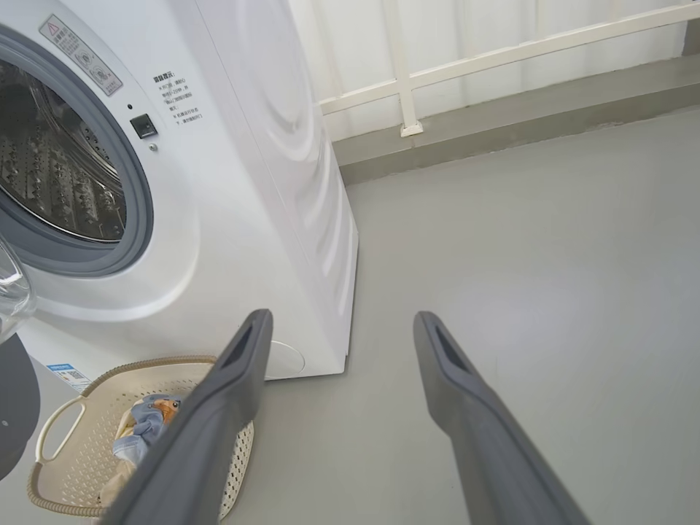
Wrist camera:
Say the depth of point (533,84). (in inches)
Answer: about 45.1 in
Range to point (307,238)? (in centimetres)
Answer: about 49.9 cm
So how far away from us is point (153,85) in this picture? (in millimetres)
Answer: about 306 mm
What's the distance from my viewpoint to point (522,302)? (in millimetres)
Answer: about 618 mm
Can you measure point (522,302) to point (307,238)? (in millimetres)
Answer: about 381 mm
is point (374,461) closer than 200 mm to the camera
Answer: nope
